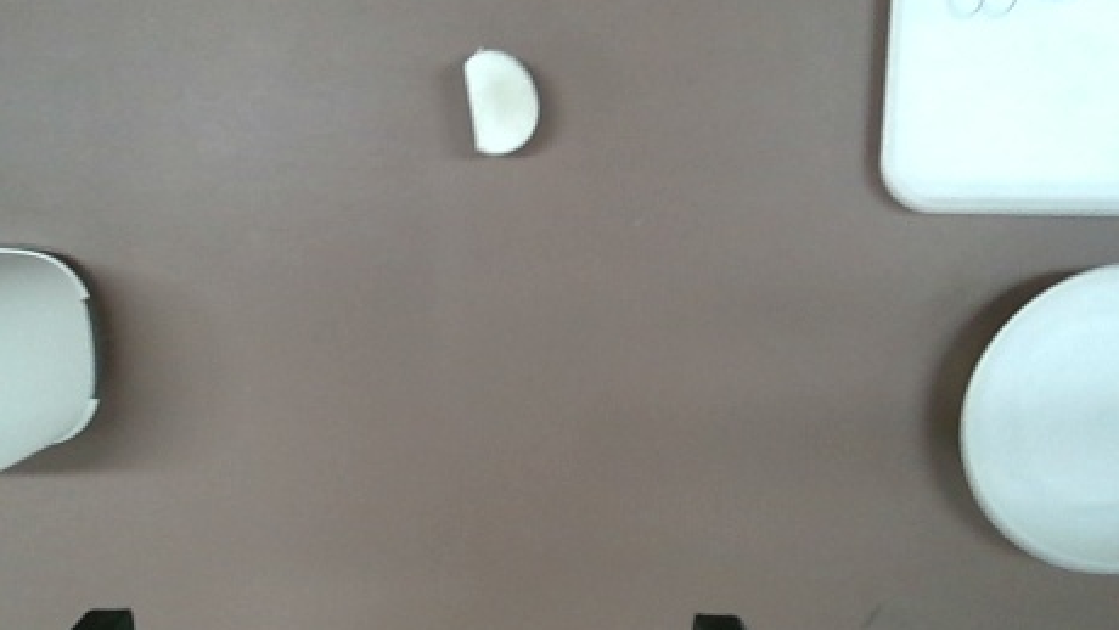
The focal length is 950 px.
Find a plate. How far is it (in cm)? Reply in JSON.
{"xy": [1105, 400], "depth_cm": 61.5}
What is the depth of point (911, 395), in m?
0.63
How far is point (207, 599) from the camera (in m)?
0.68
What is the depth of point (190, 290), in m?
0.65
